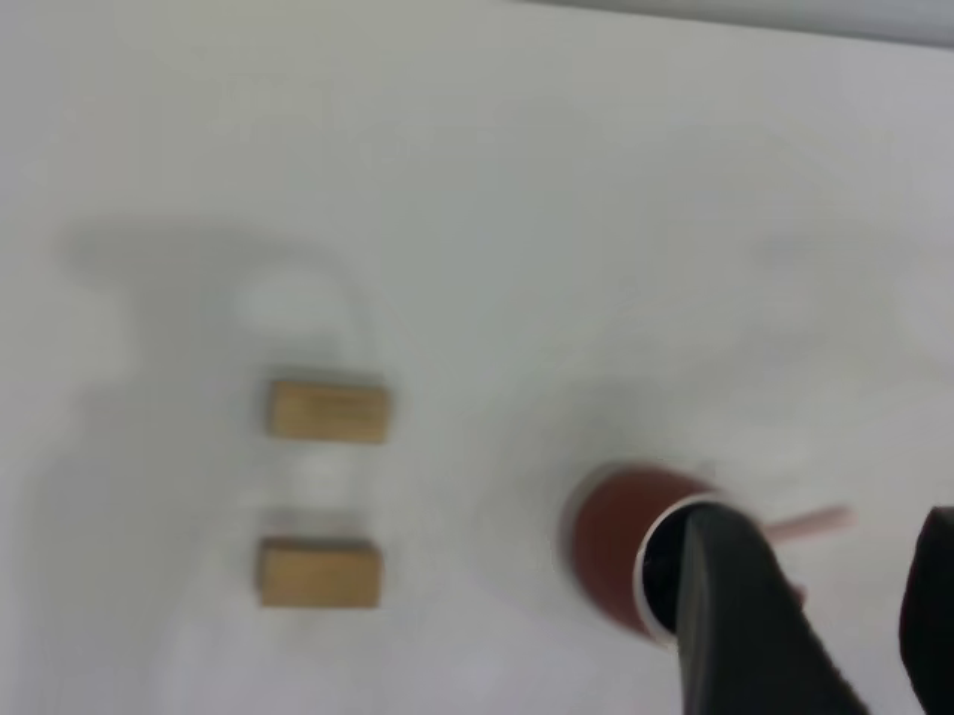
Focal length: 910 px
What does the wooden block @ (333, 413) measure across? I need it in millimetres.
29 mm.
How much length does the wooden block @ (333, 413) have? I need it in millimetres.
61 mm.
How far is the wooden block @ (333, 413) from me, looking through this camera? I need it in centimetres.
47.7 cm.
